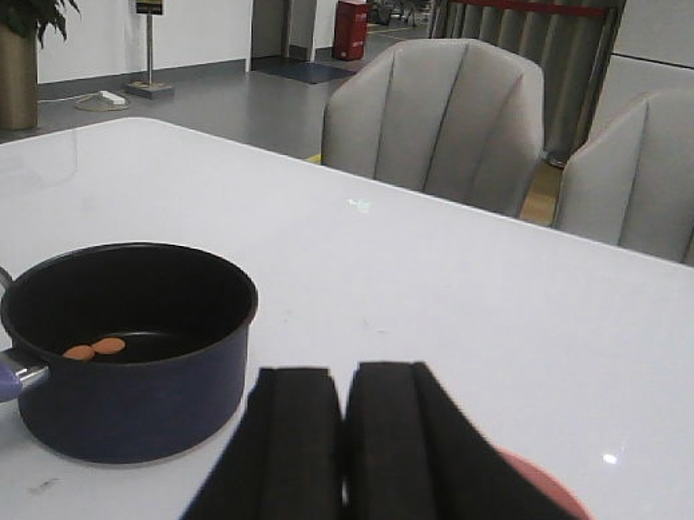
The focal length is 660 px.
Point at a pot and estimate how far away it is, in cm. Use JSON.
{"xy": [139, 404], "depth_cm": 40.8}
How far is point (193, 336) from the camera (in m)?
0.56
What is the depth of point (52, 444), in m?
0.43
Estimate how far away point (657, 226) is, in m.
1.24
